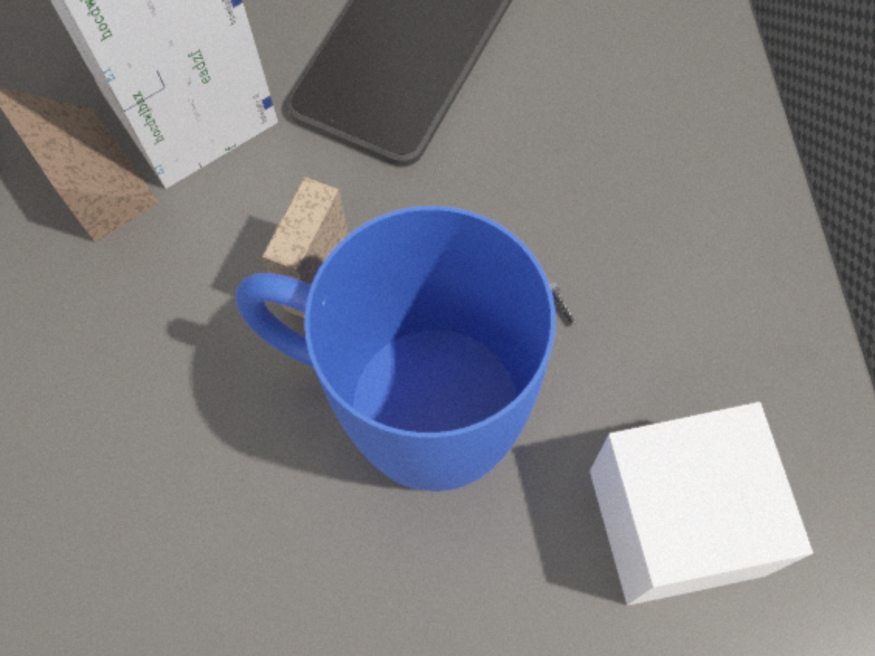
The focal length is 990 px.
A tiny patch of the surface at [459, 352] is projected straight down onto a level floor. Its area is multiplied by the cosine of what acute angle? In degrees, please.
roughly 0°
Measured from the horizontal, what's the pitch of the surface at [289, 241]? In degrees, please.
roughly 0°
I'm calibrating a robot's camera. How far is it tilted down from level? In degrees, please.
roughly 68°
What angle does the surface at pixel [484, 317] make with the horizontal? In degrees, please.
roughly 85°
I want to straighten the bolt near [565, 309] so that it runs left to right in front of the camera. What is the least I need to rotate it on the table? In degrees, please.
roughly 62°
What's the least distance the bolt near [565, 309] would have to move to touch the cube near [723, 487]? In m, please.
roughly 0.062 meters
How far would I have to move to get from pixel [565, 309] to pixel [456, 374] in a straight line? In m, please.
roughly 0.055 meters
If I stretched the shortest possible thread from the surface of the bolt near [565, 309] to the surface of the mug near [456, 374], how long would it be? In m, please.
roughly 0.034 meters
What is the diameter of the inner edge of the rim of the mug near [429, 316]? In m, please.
roughly 0.077 meters
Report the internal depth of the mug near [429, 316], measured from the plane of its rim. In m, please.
roughly 0.094 meters
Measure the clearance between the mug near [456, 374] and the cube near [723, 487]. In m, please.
roughly 0.028 meters
